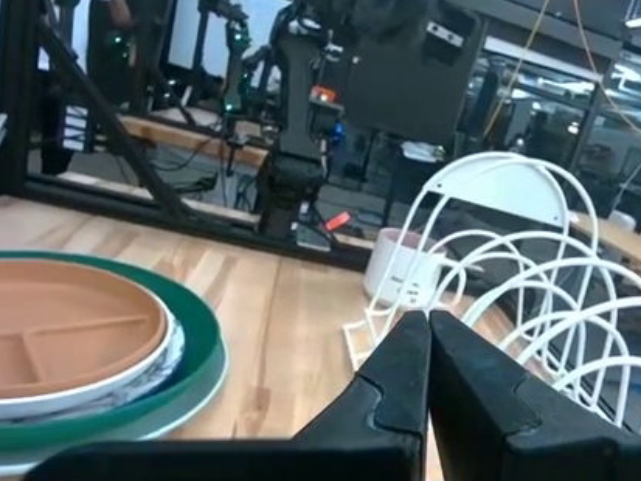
1. Sideways, where's the small brown divided plate at (14, 328) compared to the fingertips in centimeters?
Left 28.1 cm.
2. Find the depth of the small brown divided plate at (14, 328). [centimeters]
35.7 cm.
